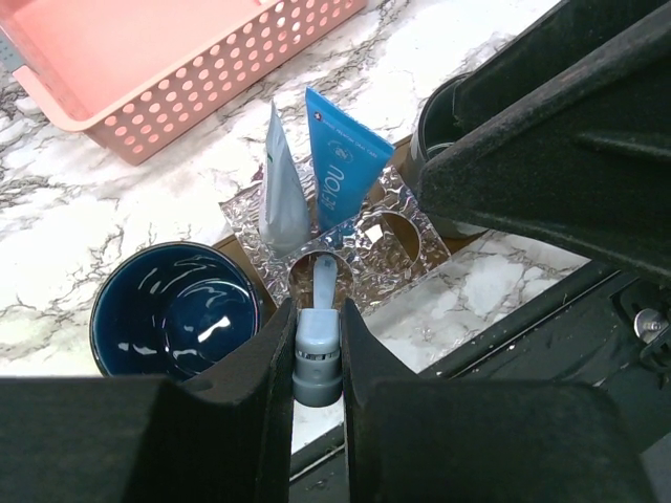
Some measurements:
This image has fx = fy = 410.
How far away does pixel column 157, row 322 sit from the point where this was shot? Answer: ~278 millimeters
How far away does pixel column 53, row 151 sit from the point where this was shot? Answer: ~348 millimeters
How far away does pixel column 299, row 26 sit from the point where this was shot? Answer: ~340 millimeters
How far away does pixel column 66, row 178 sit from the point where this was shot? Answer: ~344 millimeters
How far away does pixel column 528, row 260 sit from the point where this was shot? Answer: ~349 millimeters
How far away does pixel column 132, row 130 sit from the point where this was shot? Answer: ~304 millimeters
